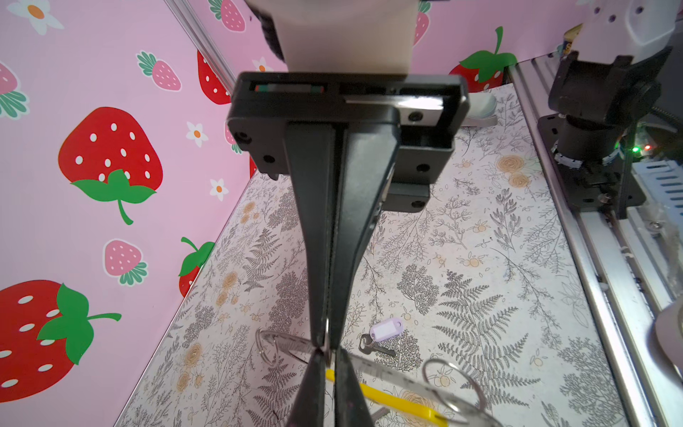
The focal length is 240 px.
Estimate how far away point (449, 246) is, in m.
0.377
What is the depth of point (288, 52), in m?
0.099
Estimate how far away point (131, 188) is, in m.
0.522
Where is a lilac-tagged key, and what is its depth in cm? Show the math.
Location: (390, 328)
Endpoints: (370, 335), (403, 323)
Size in the image = sqrt((403 - 370)^2 + (335 - 323)^2) = 35 px
Real size: about 5.0 cm
Distance from the camera = focal length * real size / size in the image = 240 * 5.0 / 35 = 34.3 cm
